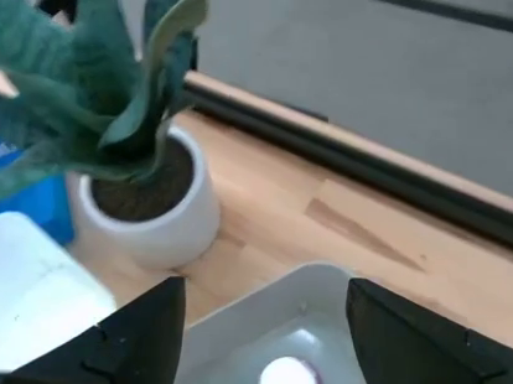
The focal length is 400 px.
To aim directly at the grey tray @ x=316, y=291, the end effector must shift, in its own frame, down.
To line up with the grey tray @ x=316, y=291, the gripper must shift right.
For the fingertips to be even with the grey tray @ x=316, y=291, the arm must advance 13.8 centimetres.
